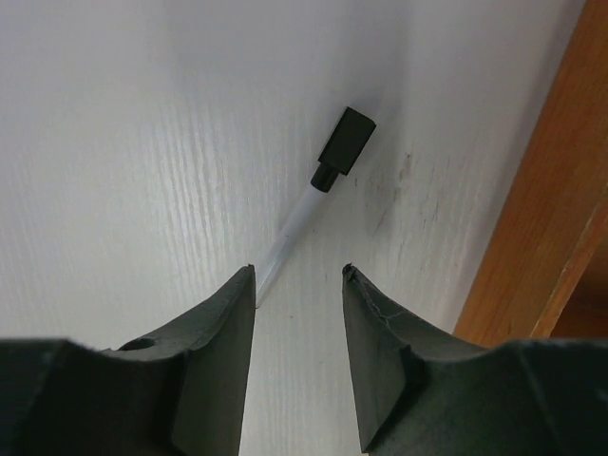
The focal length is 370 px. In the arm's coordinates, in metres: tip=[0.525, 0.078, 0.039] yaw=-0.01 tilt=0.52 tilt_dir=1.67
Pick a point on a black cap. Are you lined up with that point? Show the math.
Black cap: pixel (353, 130)
Going straight down, the gripper lands at: (302, 246)
Error right in the image ~ 0.019 m
Error up in the image ~ 0.054 m
Image right, in the arm's axes = (cos(yaw), sin(yaw)) = (cos(-0.01), sin(-0.01)) = (1.000, -0.010)
Image up, in the arm's axes = (-sin(yaw), cos(yaw)) = (0.010, 1.000)
Move = error right * image right + error up * image up = 0.019 * (1.000, -0.010) + 0.054 * (0.010, 1.000) = (0.020, 0.054) m
Target = tip + move = (0.525, 0.078) + (0.020, 0.054) = (0.545, 0.132) m
Distance to move = sqrt(0.020**2 + 0.054**2) = 0.058 m
Lined up (within 0.02 m)? 0.058 >= 0.02, so no
